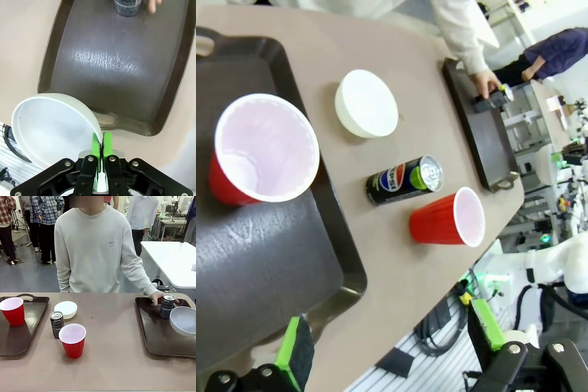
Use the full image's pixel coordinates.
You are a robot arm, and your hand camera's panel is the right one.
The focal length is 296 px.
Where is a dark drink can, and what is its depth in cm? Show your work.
Position in the image: (404, 178)
Opposite edges: (399, 165), (408, 198)
Apparent span = sqrt((408 - 399)**2 + (198 - 165)**2) = 34 px
True span ~ 4.8 cm
Depth = focal length * true span / apparent span = 296 * 4.8 / 34 = 41.8 cm
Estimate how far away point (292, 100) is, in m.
0.385
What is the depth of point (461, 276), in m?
0.596
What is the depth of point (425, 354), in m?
0.675
